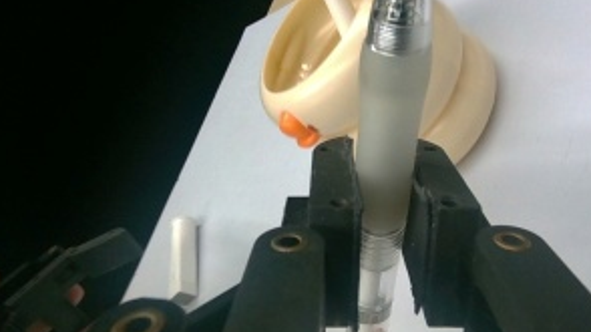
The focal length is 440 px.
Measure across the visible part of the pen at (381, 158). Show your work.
True span ≈ 1.2 cm
Edge pixels: (354, 156), (413, 161)
Apparent span = √((413 - 354)² + (161 - 156)²) = 59 px
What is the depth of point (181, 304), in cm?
39.0
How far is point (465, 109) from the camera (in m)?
0.22
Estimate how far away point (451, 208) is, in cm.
7.7
